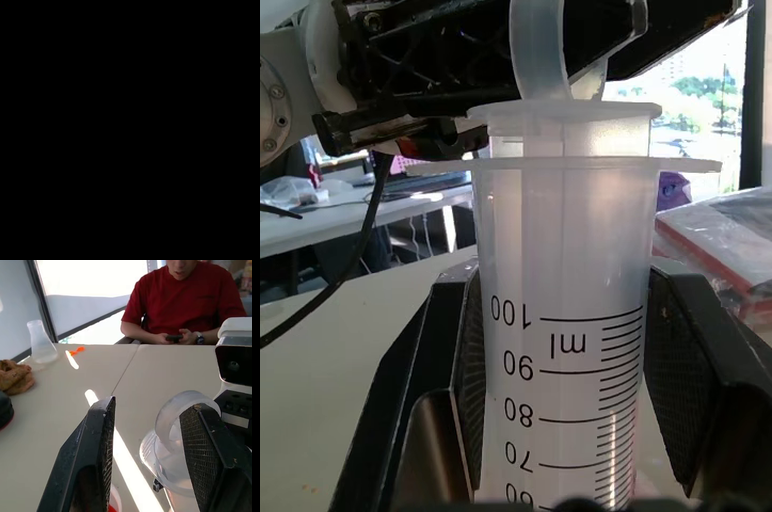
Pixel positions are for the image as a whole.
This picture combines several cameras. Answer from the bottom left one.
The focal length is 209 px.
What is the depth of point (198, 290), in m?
0.966
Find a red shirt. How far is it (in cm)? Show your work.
Pixel: (184, 297)
Edges: (126, 306), (238, 292)
Apparent size = √((238 - 126)² + (306 - 292)²) = 113 px
Actual size ≈ 54.4 cm
Depth = focal length · actual size / apparent size = 209 · 54.4 / 113 = 100.6 cm
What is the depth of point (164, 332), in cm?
107.3
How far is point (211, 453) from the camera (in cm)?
6.5
